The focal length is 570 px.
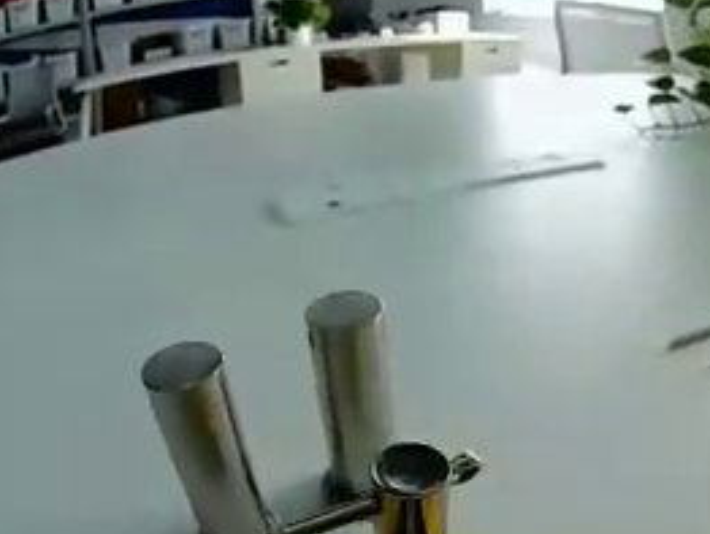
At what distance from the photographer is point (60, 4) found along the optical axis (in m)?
4.169

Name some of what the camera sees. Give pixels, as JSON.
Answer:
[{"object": "cotter pin", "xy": [456, 464]}]

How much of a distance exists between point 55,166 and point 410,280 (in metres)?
0.584

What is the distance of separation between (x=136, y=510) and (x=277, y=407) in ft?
0.221

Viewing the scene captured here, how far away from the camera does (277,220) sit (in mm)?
395

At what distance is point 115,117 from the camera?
4465 mm

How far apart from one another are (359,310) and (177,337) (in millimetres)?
150

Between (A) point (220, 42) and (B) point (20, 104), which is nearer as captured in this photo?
(B) point (20, 104)

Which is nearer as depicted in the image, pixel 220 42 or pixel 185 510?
pixel 185 510

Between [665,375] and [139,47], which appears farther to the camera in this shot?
[139,47]

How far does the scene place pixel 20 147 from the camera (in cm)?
393.5

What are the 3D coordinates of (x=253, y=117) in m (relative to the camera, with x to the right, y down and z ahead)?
(-0.148, -0.216, 0.805)

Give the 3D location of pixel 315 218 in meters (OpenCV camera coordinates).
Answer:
(-0.027, -0.034, 0.394)

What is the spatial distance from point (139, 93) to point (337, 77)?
174.7 centimetres

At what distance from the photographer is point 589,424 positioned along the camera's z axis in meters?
0.187

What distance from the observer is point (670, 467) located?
0.528ft

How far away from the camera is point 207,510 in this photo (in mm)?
134

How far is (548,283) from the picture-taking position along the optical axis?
11.22 inches
